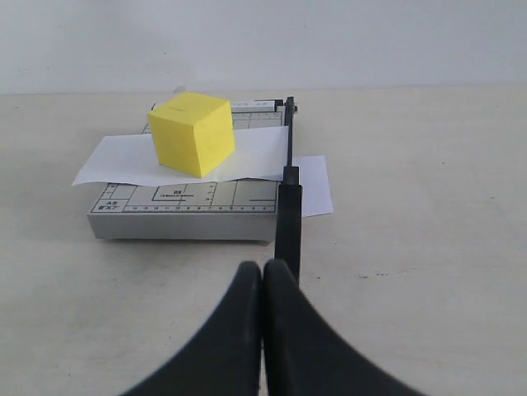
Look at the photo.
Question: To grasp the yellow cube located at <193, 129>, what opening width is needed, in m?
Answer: About 0.082 m, judging by the image.

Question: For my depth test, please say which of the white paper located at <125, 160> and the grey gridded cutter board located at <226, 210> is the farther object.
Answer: I'd go with the white paper.

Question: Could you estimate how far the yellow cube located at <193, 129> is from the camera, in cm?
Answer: Depth: 37.5 cm.

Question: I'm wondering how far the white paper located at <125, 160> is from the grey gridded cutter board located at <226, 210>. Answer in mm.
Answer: Straight line: 151 mm.

